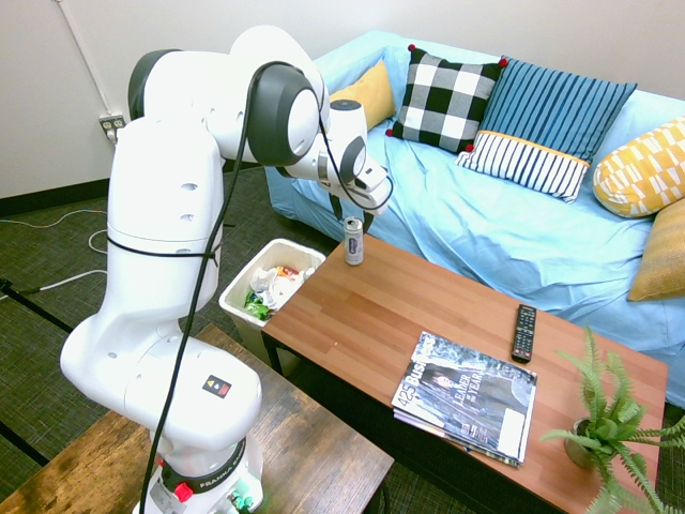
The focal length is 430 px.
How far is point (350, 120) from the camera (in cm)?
83.2
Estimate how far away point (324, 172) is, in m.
0.83
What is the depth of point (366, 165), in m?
0.94
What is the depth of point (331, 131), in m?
0.83
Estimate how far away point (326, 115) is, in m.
0.61
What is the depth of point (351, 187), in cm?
99.5
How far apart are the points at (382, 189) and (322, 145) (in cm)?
19.7
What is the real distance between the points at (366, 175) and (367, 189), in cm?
3.1
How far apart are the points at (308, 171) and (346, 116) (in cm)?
13.0
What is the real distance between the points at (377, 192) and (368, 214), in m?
0.09
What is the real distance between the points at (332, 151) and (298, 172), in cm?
8.6
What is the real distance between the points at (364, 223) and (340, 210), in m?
0.09
